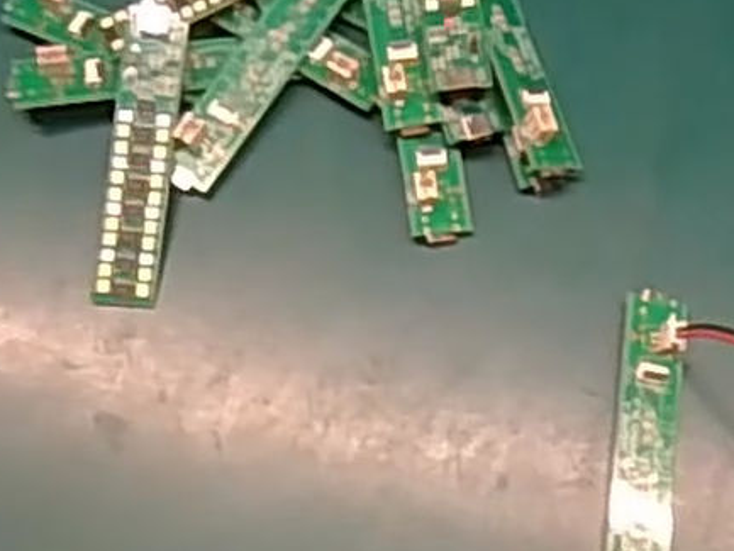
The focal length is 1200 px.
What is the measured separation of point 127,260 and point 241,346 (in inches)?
1.61

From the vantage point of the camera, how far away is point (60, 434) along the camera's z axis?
33.7 centimetres

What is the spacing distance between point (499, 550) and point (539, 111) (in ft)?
0.412

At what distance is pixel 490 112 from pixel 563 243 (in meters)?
0.044

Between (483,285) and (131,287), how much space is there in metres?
0.100

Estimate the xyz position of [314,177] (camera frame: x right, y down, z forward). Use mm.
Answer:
(-15, -29, 364)

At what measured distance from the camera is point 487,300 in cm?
34.5

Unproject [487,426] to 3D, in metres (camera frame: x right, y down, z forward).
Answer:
(0.033, 0.042, 0.330)

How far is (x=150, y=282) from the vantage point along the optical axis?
352mm

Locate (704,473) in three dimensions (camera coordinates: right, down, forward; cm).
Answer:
(9.3, 5.4, 32.1)

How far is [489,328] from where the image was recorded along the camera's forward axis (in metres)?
0.342

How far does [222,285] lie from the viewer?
1.159ft

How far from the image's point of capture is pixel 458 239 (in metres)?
0.351

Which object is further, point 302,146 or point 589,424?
point 302,146

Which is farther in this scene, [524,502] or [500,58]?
[500,58]

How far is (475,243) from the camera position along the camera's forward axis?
1.153 ft

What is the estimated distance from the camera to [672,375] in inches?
12.83

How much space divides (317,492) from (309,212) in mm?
84

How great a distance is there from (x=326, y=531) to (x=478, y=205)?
0.104 m

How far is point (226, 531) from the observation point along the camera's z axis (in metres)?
0.323
